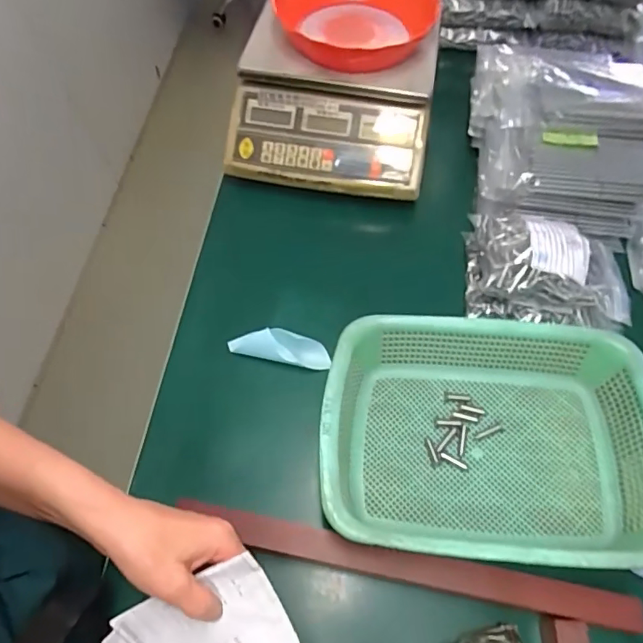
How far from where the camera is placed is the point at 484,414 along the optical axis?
500 millimetres

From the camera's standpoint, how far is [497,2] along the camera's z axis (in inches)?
30.93

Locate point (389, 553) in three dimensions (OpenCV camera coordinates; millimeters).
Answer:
(58, 199, 408)

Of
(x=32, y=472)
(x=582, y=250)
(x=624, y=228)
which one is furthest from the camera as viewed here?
(x=624, y=228)

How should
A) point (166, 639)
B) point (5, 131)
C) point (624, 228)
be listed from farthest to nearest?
point (5, 131) → point (624, 228) → point (166, 639)

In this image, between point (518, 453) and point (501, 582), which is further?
point (518, 453)

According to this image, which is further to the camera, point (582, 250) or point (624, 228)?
point (624, 228)

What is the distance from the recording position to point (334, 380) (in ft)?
1.494

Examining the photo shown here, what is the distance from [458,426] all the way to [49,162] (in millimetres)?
1749

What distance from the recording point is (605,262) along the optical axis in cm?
60.2

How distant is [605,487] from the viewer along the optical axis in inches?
17.45

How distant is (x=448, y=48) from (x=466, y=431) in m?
0.691

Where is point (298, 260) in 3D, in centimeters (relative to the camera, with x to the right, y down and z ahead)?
(-3.1, -8.7, 70.9)

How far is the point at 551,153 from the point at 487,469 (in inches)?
14.66

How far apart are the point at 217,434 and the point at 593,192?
0.505 meters

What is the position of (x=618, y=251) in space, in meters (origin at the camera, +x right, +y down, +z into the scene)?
(0.381, -0.089, 0.604)

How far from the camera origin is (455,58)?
874mm

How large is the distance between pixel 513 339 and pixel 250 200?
399 mm

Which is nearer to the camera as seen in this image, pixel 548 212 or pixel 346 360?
pixel 346 360

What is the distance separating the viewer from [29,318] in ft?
6.450

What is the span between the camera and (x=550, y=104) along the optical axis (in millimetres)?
575

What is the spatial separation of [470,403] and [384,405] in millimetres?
92

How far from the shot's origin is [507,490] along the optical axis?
462 millimetres
